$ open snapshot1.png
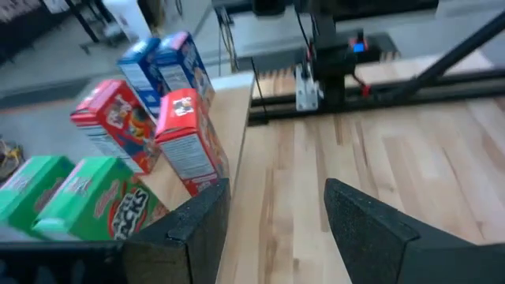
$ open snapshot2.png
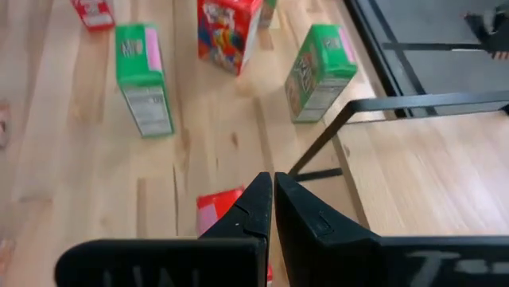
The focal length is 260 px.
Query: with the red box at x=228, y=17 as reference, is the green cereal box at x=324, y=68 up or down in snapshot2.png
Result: Down.
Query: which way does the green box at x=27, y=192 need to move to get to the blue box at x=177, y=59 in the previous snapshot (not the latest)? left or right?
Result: Right.
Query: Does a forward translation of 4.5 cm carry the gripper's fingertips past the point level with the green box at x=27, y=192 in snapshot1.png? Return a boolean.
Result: False
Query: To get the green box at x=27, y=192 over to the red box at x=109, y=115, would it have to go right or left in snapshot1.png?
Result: Right.
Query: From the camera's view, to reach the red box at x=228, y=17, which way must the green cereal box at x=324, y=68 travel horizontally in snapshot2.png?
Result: Left.
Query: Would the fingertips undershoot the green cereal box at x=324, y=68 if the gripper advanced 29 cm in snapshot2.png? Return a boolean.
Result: False
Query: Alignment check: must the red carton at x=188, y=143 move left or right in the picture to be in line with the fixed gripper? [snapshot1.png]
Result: Right.
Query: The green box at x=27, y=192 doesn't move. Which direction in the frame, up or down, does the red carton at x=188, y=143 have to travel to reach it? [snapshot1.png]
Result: Down.
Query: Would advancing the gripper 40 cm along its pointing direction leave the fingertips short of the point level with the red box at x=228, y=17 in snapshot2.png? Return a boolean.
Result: False
